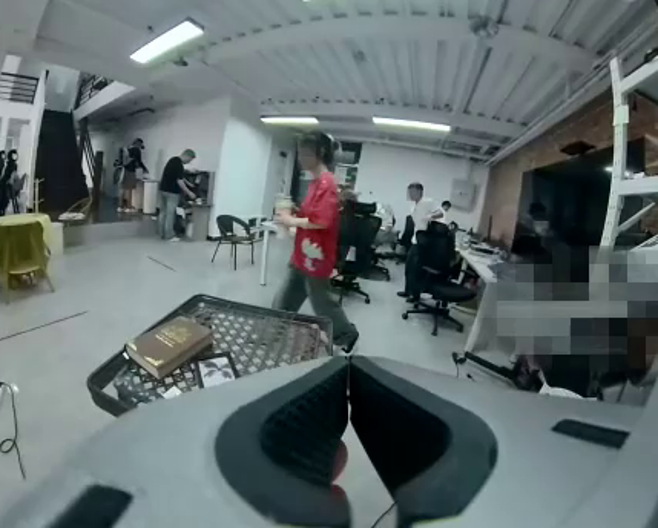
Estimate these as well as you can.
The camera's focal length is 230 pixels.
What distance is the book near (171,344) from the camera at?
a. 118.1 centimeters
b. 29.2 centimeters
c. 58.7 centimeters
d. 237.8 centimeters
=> c
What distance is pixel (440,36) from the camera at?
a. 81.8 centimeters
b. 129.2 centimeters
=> b
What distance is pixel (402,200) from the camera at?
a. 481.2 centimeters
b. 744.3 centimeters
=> a
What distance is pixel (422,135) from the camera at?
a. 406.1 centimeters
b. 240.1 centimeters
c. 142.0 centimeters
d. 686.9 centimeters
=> a
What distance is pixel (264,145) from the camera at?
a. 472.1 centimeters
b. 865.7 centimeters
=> a
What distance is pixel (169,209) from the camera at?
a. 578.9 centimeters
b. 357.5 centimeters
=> b
